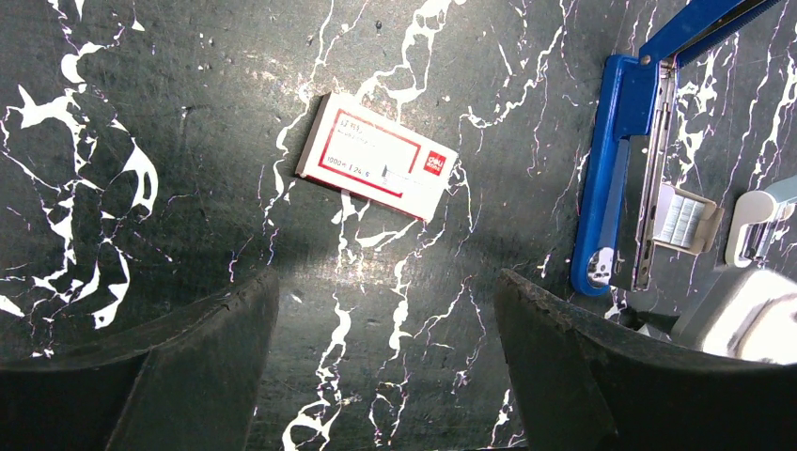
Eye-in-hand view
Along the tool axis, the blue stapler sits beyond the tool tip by 6.7 cm.
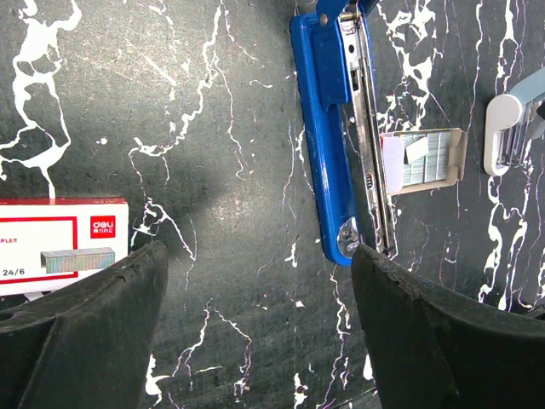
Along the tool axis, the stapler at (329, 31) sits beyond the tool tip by 9.9 cm.
